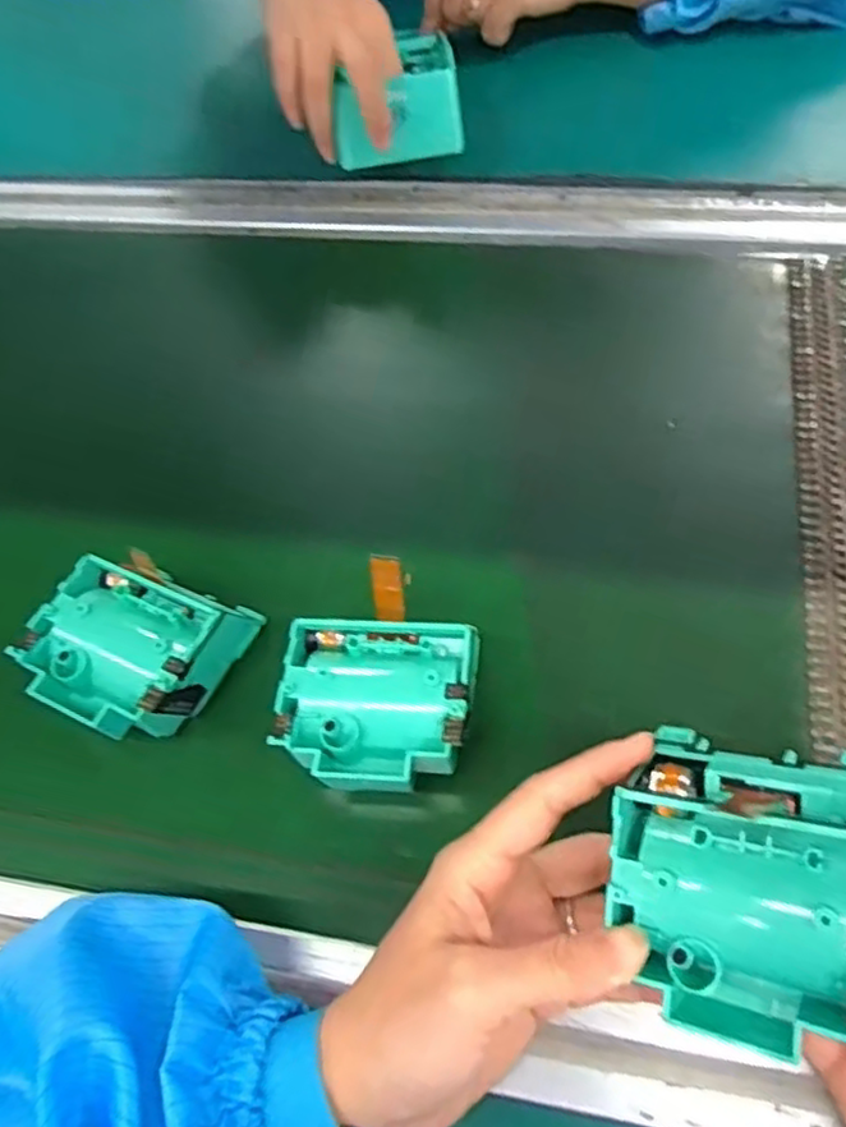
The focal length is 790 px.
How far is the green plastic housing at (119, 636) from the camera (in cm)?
34.6
